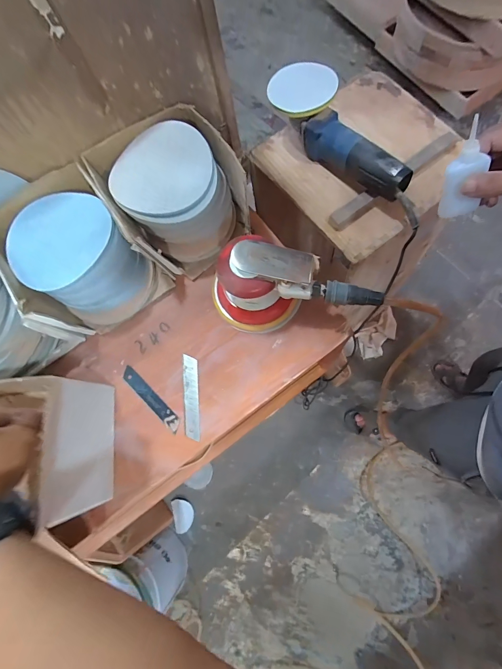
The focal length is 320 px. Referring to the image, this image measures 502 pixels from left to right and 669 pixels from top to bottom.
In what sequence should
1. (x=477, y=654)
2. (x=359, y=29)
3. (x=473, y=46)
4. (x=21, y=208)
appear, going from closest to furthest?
(x=21, y=208) → (x=477, y=654) → (x=473, y=46) → (x=359, y=29)

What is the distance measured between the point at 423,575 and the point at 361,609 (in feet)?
0.81

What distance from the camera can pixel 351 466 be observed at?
119.2 cm

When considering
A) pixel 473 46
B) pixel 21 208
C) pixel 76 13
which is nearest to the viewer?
pixel 76 13

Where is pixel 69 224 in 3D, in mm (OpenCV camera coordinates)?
(-198, -124, 391)

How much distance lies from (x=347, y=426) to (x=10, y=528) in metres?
1.15

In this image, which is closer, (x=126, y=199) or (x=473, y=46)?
(x=126, y=199)

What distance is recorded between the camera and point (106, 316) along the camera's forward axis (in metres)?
0.43

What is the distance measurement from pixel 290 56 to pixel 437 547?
243.0 cm

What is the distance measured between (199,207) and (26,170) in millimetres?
208

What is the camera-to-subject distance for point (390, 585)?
1.06 metres

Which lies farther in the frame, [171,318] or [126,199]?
[171,318]

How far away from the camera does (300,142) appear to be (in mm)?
624

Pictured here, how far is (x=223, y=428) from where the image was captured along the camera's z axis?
38.7 centimetres

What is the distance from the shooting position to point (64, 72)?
0.35 m

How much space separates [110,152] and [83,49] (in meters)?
0.09

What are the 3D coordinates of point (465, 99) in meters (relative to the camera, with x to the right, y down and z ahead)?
(1.044, -1.130, 1.427)

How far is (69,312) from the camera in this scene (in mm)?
428

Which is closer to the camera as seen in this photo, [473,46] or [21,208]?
[21,208]

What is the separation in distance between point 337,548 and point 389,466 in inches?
13.73

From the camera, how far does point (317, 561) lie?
112.5cm

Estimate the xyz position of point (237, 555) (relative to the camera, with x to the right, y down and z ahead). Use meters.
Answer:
(-0.032, 0.806, 1.170)

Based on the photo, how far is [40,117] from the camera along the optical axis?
37.0cm
